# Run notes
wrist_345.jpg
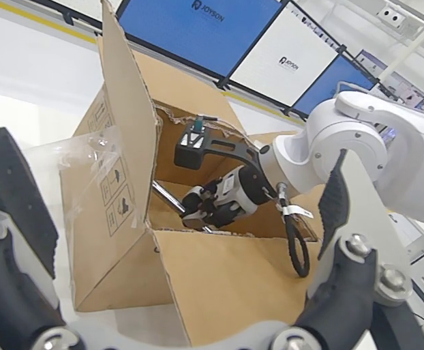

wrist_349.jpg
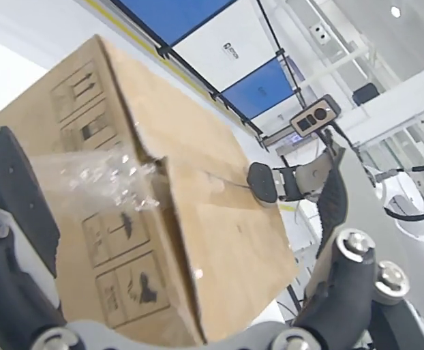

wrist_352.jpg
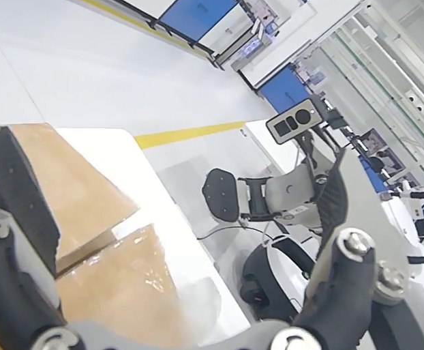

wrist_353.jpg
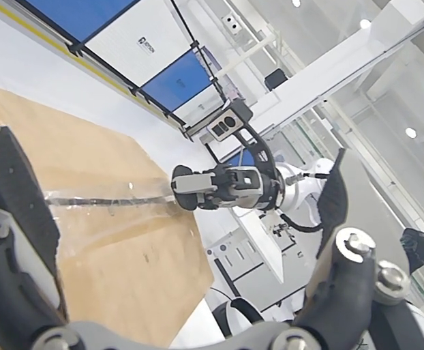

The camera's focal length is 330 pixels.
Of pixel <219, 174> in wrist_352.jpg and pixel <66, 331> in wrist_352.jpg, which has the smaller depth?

Pixel <66, 331> in wrist_352.jpg is closest.

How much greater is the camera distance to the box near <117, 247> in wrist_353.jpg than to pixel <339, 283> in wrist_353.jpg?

by 180 mm

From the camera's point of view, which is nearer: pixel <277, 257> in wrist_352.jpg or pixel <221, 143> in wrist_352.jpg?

Pretty sure it's pixel <277, 257> in wrist_352.jpg.

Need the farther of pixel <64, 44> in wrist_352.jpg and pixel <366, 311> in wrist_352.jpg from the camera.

Pixel <64, 44> in wrist_352.jpg is further away.

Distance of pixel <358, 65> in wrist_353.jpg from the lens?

Estimated at 5336 mm.

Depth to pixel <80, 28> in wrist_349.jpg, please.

The depth is 1900 mm.

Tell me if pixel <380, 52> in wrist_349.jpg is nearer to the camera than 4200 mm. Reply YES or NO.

NO

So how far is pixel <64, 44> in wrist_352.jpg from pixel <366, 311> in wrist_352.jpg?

Looks like 2245 mm.

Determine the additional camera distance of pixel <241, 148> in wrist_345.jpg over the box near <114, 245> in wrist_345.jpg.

Close to 81 mm.

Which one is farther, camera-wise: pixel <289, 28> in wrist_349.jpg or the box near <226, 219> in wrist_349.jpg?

Pixel <289, 28> in wrist_349.jpg.

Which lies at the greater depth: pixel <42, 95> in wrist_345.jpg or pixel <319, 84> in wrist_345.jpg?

Probably pixel <319, 84> in wrist_345.jpg.

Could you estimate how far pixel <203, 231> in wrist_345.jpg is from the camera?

Depth: 475 mm.

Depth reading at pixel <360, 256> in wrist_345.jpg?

89 mm.

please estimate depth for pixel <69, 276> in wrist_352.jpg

197 mm.

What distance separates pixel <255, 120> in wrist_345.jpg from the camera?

3346 mm, roughly.

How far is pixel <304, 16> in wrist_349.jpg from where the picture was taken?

Approximately 6340 mm.

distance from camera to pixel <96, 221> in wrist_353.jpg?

Maybe 253 mm.

